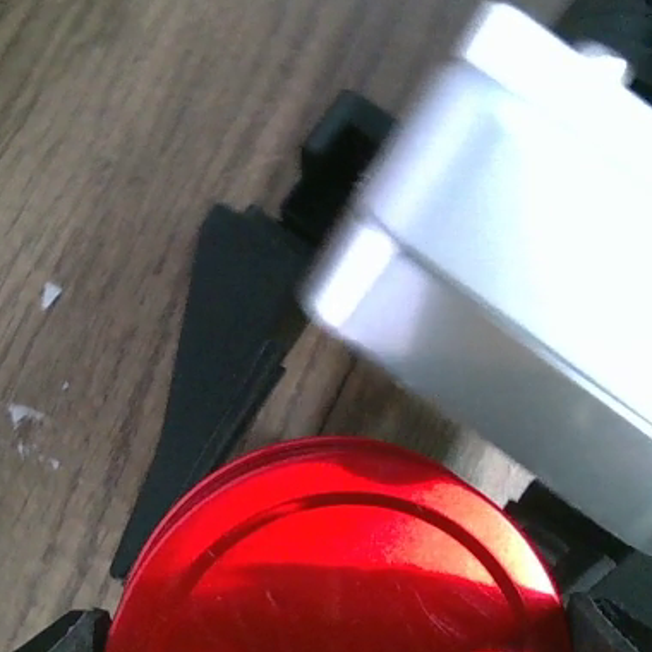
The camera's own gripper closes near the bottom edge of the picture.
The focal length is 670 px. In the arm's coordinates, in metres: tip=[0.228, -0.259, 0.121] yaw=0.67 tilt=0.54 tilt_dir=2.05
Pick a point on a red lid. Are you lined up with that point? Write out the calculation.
Red lid: at (338, 627)
Where the gripper would land: (340, 645)
Error right in the image ~ -0.001 m
Error up in the image ~ 0.005 m
Image right, in the arm's axes = (cos(yaw), sin(yaw)) = (cos(0.67), sin(0.67)) = (0.784, 0.621)
Image up, in the arm's axes = (-sin(yaw), cos(yaw)) = (-0.621, 0.784)
Move = error right * image right + error up * image up = -0.001 * (0.784, 0.621) + 0.005 * (-0.621, 0.784) = (-0.004, 0.003) m
Target = tip + move = (0.228, -0.259) + (-0.004, 0.003) = (0.224, -0.256) m
Distance to move = sqrt((-0.004)**2 + 0.003**2) = 0.005 m
Lined up (within 0.02 m)? 0.005 < 0.02, so yes
